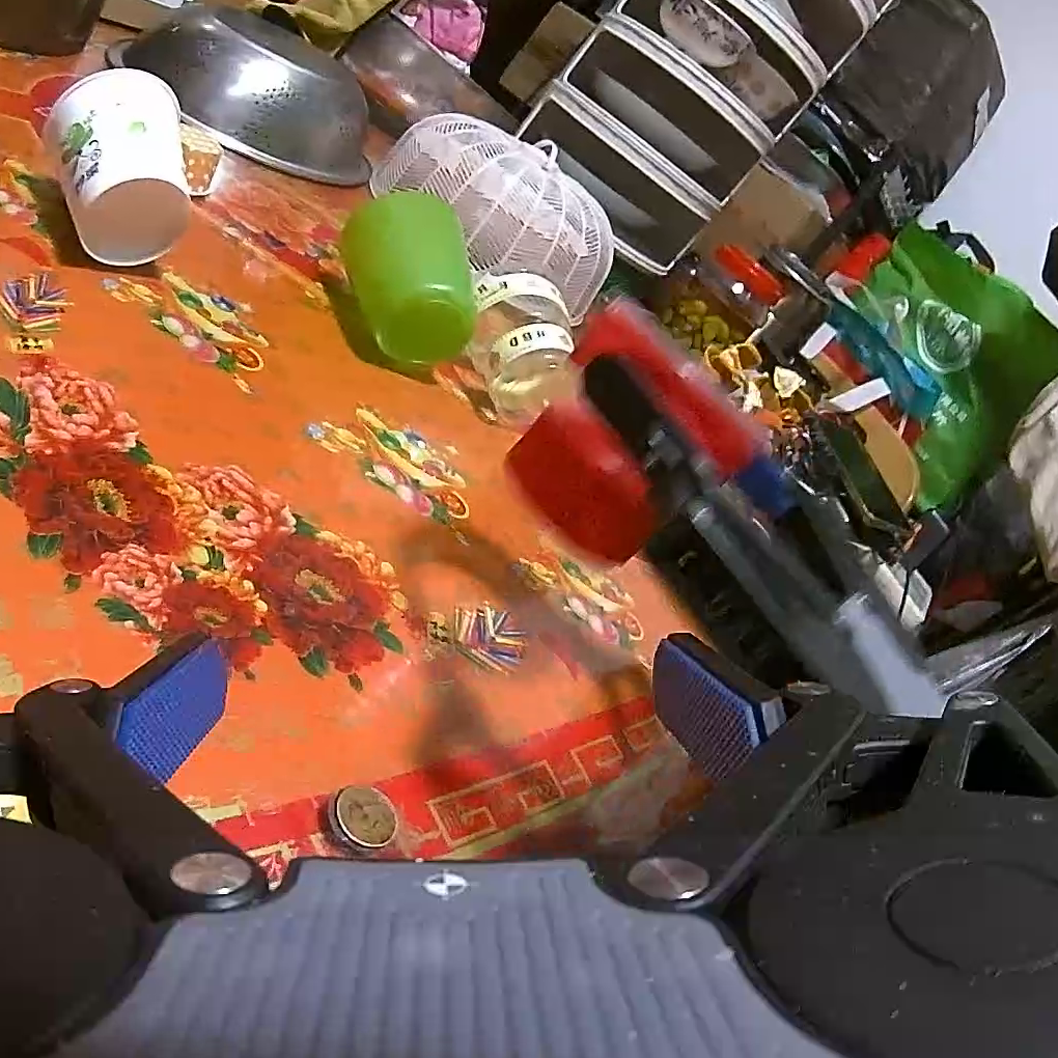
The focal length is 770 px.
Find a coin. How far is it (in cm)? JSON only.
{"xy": [361, 817], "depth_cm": 19.8}
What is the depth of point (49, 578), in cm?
20.0
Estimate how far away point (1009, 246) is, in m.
1.100
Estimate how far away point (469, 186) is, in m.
0.559
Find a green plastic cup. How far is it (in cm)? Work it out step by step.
Location: (412, 278)
Endpoints: (353, 295), (469, 263)
Span in the image = √((469 - 353)² + (295 - 263)²) = 120 px
Real span ≈ 6.5 cm
Distance = focal length · real span / span in the image = 770 · 6.5 / 120 = 41.7 cm
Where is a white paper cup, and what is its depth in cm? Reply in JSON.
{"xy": [122, 163], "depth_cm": 28.6}
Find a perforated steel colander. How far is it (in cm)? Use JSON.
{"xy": [257, 90], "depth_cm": 51.1}
